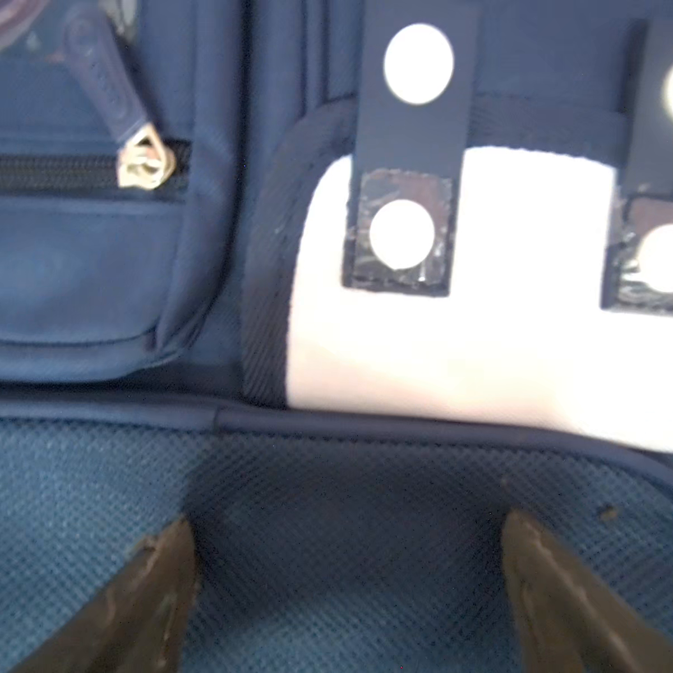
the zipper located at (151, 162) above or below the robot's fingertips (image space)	Above.
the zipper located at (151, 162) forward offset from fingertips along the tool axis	0.034 metres.
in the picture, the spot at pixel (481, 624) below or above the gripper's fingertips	Below.
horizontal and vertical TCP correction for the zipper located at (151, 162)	Left by 0.045 metres; up by 0.082 metres.
